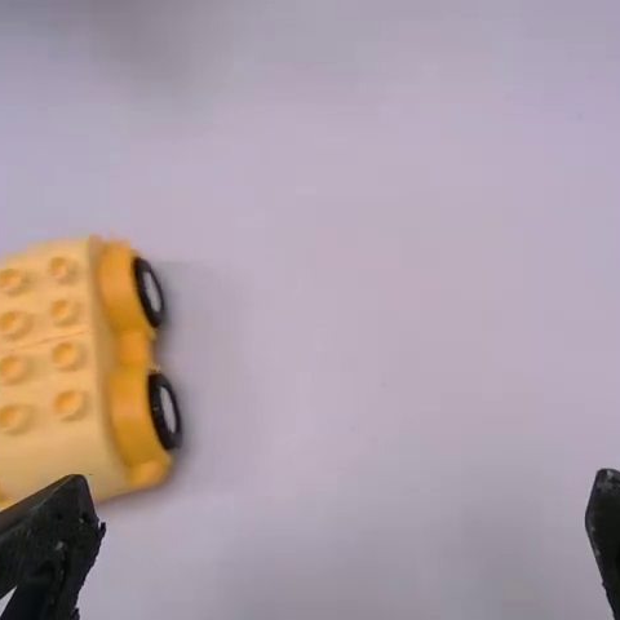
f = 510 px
my fingertips and the yellow car near (66, 317): how far apart? Use centimeters. A rough figure will do. Return JSON.
=> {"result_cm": 11}
